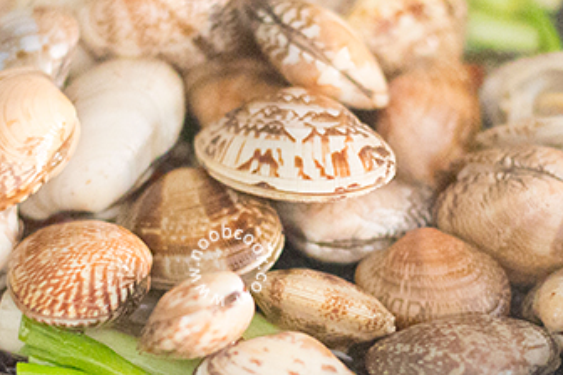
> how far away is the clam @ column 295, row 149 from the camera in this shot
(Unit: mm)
Approx. 220 mm.
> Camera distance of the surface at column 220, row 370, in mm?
Approx. 203 mm.
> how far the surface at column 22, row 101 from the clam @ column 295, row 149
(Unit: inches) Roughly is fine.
Approx. 2 in.
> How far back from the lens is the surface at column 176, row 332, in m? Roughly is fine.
Approx. 0.20 m.
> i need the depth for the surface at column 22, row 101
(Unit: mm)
Approx. 217 mm.
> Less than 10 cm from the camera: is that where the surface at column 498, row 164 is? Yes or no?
No.
